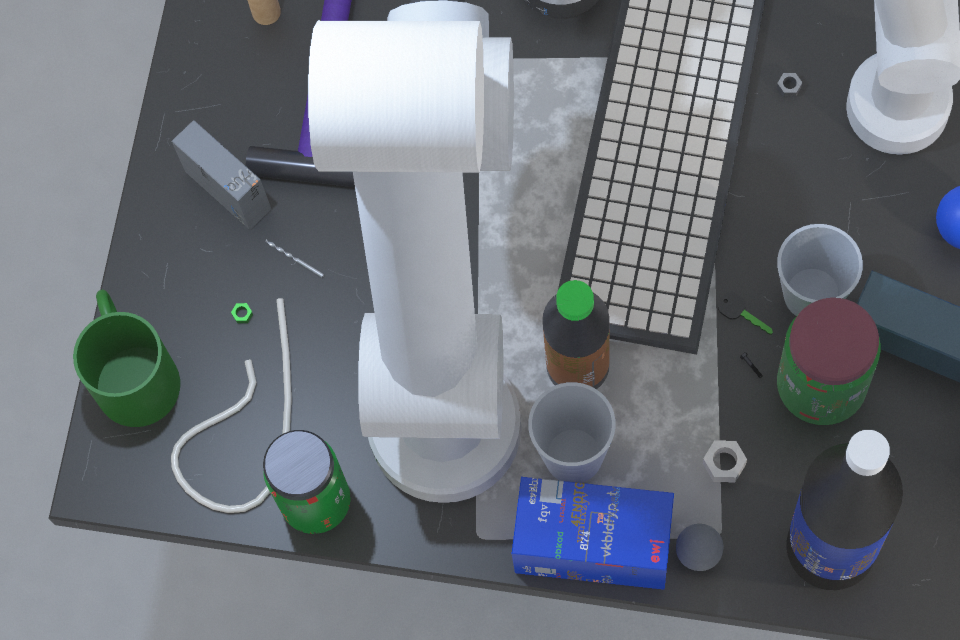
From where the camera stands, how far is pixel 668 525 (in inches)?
74.80

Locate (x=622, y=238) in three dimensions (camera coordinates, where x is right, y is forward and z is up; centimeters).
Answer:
(12.6, 204.7, 7.2)

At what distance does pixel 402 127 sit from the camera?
1516mm

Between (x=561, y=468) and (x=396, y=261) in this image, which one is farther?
(x=561, y=468)

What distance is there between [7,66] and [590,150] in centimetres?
136.7

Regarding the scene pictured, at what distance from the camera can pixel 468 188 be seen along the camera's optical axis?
2.087m

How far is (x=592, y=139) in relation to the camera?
207.9 centimetres

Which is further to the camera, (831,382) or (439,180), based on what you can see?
(831,382)

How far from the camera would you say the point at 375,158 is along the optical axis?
1.537 meters

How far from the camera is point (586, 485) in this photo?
6.281ft

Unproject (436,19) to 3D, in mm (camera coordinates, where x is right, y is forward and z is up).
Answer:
(-33, 1740, 225)

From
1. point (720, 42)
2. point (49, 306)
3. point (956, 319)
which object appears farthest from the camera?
point (49, 306)

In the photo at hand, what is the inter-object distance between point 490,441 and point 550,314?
14.1cm

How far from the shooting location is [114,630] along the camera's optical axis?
2935mm

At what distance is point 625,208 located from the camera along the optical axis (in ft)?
6.735

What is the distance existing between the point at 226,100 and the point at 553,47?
0.304m

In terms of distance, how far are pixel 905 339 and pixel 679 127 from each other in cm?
28.4
